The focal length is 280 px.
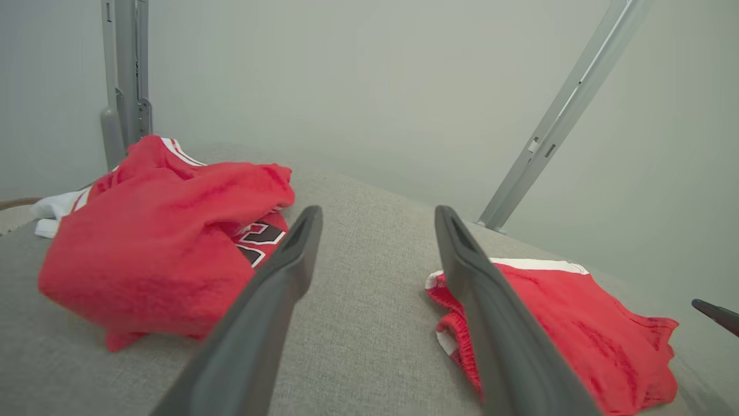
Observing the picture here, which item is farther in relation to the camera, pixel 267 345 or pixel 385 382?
pixel 385 382

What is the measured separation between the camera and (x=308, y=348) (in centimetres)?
20.6

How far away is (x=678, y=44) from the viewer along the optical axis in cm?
55.6

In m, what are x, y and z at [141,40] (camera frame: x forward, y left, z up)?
(0.661, 0.555, 0.389)

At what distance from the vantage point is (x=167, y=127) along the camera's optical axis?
78.5 centimetres

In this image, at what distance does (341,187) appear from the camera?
1.387 feet

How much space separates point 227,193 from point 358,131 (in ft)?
1.702

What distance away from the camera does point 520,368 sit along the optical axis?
0.055m

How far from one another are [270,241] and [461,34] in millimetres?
604

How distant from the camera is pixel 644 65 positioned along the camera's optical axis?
23.02 inches

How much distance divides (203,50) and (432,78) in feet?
1.834

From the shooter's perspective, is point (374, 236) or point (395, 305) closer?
point (395, 305)

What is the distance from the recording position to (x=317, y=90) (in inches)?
27.24

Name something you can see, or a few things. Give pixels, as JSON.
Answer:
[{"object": "shorts", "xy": [554, 323]}]

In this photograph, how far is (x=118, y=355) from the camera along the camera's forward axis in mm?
166

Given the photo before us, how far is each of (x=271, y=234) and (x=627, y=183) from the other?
0.877 metres

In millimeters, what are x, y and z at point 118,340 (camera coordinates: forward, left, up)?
(166, 154, -87)

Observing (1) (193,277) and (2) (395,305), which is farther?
(2) (395,305)
